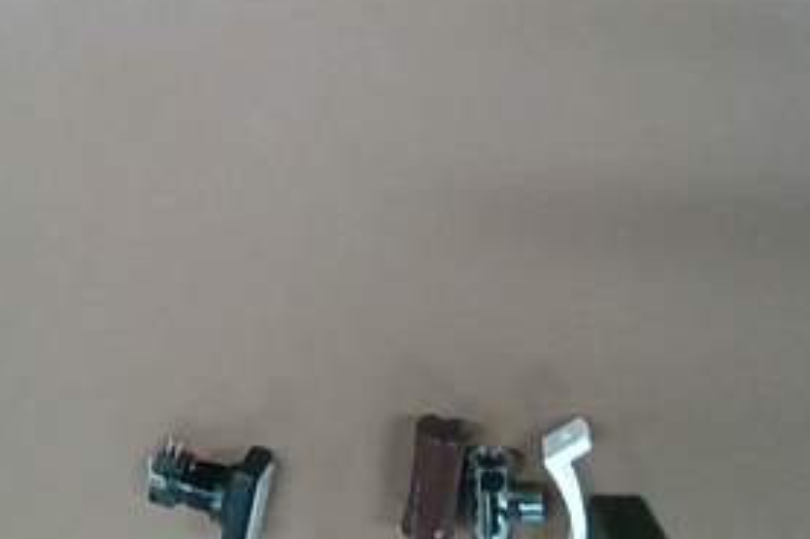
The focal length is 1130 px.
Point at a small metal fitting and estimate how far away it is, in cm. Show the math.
Position in the image: (505, 499)
Edge pixels: (472, 505), (545, 499)
Size in pixels = √((545 − 472)² + (505 − 499)²) = 73 px
True size ≈ 3.8 cm
Distance = focal length × true size / size in pixels = 1130 × 3.8 / 73 = 58.8 cm
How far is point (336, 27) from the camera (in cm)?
56.4
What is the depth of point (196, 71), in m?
0.574
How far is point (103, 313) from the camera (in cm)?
60.3
